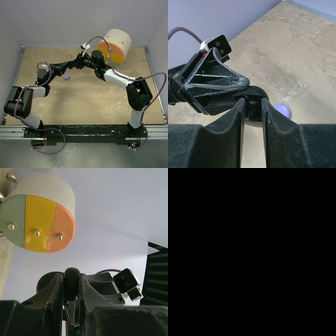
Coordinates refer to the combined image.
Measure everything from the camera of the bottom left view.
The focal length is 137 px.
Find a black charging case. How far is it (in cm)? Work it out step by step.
Pixel: (71, 281)
Endpoints: (69, 300), (72, 267)
Apparent size = √((72 − 69)² + (300 − 267)²) = 33 px
Real size ≈ 3.3 cm
Depth = focal length × real size / apparent size = 137 × 3.3 / 33 = 13.7 cm
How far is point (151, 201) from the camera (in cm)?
58.1
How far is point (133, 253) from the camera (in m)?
1.030
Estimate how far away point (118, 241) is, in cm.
100.6
